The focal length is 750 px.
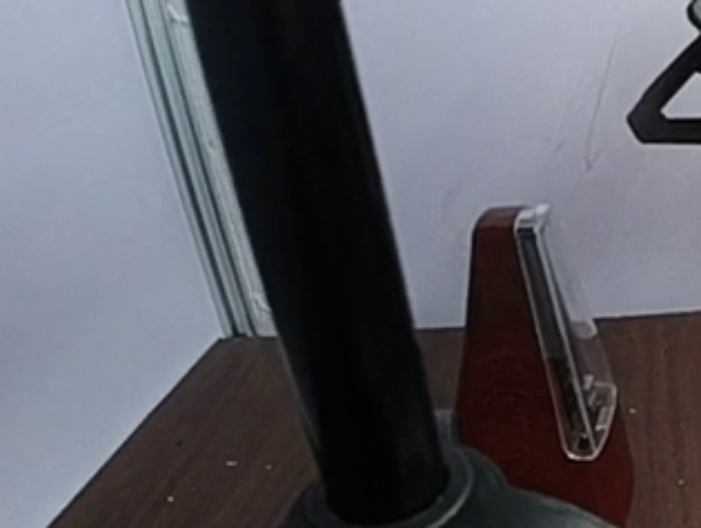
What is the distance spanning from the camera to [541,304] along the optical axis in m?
0.384

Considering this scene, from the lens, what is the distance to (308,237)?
89 mm

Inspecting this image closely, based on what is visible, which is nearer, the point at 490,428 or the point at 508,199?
the point at 490,428

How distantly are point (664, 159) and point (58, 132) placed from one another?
1.814 feet

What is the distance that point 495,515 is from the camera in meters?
0.104

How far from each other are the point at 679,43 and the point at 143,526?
602 millimetres

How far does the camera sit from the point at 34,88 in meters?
0.610

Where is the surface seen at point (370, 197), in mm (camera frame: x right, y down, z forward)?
(2, -8, 91)

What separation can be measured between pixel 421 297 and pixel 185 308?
9.87 inches

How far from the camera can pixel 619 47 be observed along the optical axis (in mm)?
621

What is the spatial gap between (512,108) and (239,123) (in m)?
0.629

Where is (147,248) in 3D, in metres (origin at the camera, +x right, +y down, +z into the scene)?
(-0.204, -0.016, 0.736)

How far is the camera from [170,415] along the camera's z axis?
0.684m

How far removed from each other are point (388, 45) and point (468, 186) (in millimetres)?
157

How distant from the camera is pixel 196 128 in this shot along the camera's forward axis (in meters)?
0.787

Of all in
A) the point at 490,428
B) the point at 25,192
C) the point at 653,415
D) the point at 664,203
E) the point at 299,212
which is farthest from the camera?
the point at 664,203

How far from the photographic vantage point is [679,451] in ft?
1.546

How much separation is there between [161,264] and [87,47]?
23.1cm

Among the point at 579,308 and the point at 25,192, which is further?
the point at 25,192

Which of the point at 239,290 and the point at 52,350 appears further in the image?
the point at 239,290

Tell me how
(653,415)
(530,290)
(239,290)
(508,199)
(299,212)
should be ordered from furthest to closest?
(239,290) → (508,199) → (653,415) → (530,290) → (299,212)

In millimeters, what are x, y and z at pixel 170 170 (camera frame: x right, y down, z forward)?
(-193, -100, 783)

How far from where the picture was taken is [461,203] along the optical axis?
0.734 metres
